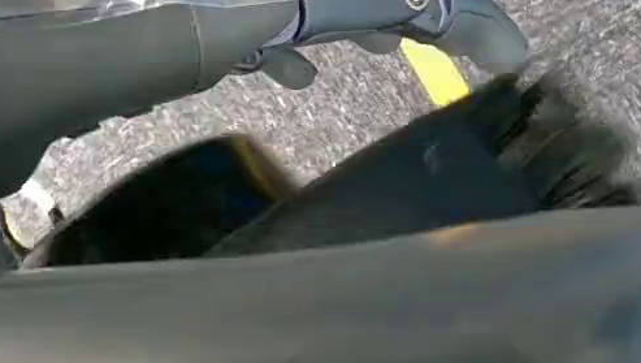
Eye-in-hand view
> Depth reading at the surface at (x=571, y=14)? Roughly is fine.
516 millimetres
> Which sits in front relative to the camera, the surface at (x=321, y=104) or the surface at (x=535, y=18)?
the surface at (x=535, y=18)
> how far away is the surface at (x=570, y=42) from the camera in this shot
Roughly is fine.
520 millimetres
> I want to know how far the surface at (x=570, y=70) is from the camera. Roughly is fine.
527 millimetres
